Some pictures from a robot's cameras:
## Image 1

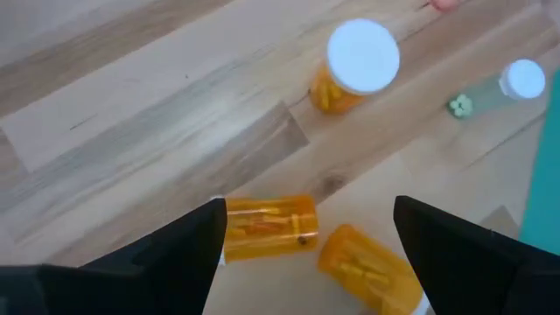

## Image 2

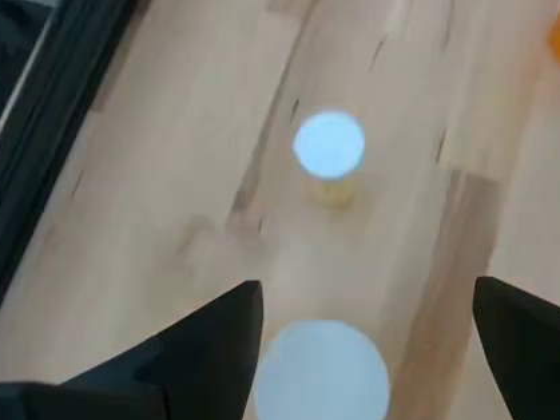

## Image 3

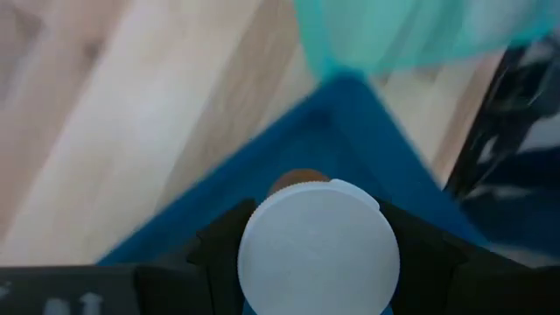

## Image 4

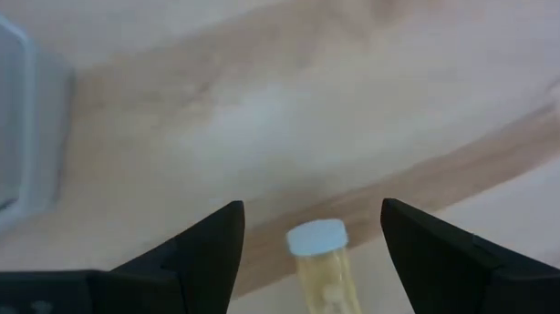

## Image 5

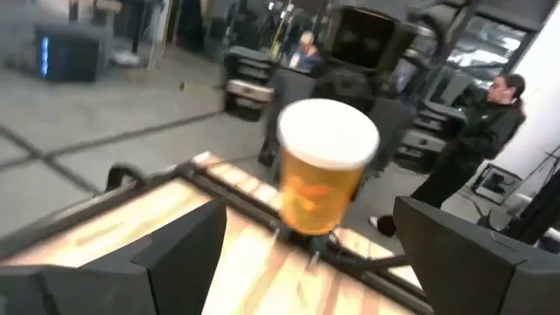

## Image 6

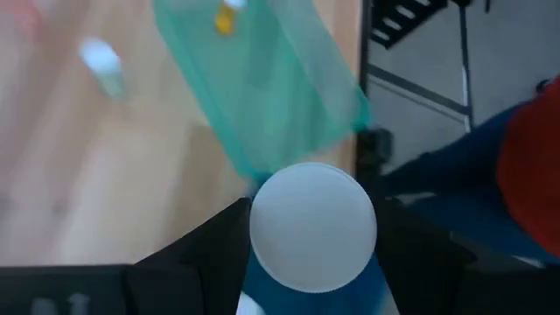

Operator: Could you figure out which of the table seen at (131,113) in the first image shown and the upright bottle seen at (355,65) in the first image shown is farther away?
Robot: the table
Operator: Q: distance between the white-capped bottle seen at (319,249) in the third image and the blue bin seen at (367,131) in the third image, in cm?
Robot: approximately 16.7 centimeters
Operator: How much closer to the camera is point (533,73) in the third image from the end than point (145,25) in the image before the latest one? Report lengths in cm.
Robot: 420.9 centimeters
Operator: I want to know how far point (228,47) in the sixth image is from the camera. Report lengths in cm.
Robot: approximately 38.4 centimeters
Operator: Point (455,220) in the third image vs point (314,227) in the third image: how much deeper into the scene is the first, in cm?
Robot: approximately 13.5 centimeters
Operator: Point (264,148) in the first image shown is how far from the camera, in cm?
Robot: approximately 22.4 centimeters
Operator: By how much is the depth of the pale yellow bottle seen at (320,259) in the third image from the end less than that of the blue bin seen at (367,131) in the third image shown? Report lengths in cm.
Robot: 9.2 centimeters
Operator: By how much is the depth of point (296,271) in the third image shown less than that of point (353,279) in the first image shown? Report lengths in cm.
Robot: 11.4 centimeters
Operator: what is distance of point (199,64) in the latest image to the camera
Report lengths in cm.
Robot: approximately 36.1 centimeters
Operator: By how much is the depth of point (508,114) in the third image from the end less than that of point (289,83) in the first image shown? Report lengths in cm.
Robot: 7.4 centimeters
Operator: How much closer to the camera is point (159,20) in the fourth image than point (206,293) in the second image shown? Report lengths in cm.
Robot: 7.5 centimeters
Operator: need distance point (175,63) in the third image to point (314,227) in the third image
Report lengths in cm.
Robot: approximately 21.1 centimeters
